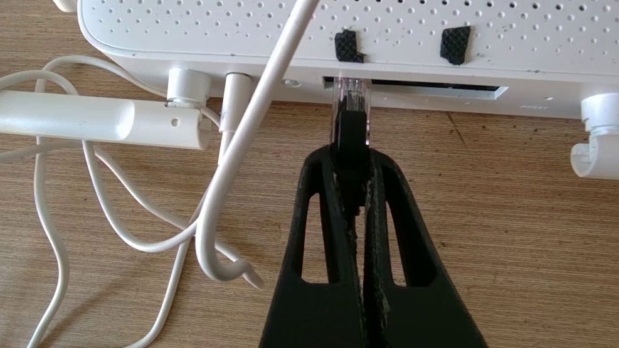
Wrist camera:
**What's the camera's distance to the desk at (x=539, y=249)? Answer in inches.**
about 5.6 in

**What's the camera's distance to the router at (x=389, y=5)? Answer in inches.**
about 5.2 in

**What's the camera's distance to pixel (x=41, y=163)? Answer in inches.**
about 7.0 in

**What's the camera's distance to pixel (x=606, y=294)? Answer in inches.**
about 5.4 in

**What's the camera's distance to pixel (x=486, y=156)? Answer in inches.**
about 6.0 in

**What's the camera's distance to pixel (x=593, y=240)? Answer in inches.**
about 5.5 in

